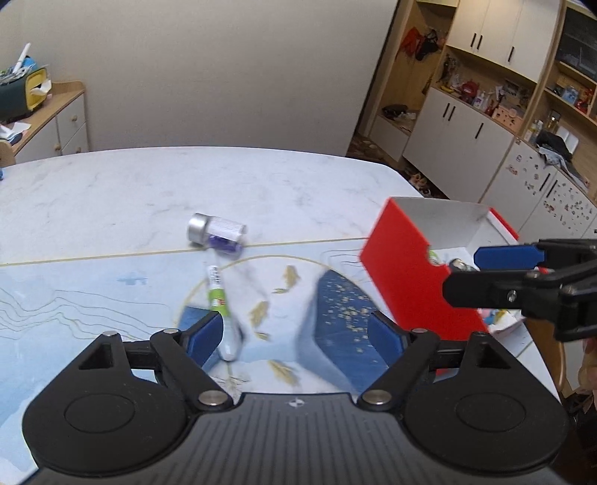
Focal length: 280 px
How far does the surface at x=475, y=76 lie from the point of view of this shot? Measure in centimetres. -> 180.9 cm
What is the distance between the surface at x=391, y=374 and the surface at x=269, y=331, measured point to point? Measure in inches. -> 9.0 in
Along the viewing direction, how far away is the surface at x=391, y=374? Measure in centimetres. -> 6.9 cm
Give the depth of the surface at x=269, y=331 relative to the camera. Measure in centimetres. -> 28.5 cm
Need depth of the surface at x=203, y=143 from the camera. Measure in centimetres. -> 113.3 cm
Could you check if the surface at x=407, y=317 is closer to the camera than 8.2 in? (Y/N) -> N
